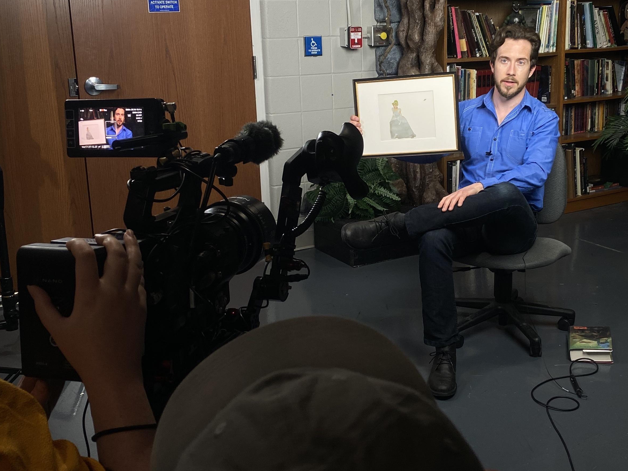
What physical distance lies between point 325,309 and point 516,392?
3.63ft

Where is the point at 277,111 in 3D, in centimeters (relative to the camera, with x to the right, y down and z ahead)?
(-20, -71, 423)

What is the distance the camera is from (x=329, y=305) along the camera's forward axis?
352cm

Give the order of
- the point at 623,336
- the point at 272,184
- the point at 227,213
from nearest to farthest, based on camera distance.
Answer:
the point at 227,213, the point at 623,336, the point at 272,184

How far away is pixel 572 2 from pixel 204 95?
8.53ft

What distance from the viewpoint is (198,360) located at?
1109 mm

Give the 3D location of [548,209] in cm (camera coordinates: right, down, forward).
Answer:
(99, -11, 299)

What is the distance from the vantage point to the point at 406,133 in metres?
3.18

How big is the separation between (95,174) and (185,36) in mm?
859

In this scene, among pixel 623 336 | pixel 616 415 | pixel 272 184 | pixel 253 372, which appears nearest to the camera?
pixel 253 372

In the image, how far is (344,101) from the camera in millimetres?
4419

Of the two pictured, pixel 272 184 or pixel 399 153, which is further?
pixel 272 184

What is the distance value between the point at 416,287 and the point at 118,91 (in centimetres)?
181

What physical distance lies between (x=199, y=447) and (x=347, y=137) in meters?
0.96

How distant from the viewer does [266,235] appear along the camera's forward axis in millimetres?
1185

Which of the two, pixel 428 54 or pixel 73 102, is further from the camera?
pixel 428 54

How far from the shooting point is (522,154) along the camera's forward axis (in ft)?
9.93

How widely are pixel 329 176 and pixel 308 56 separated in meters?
3.12

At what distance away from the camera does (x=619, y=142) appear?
4.98 m

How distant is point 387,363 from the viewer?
39cm

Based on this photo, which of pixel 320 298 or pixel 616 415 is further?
pixel 320 298

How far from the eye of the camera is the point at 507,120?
10.0 feet

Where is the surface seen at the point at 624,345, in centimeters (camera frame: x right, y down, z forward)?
(127, 45, 290)
